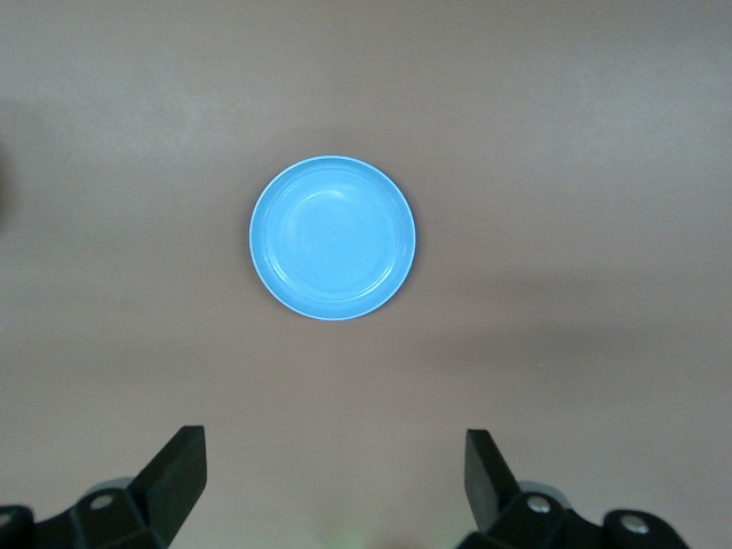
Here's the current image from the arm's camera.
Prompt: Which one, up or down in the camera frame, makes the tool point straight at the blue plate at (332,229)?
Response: up

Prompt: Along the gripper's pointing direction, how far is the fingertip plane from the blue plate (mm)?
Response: 393

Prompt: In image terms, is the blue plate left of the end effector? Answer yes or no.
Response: Yes

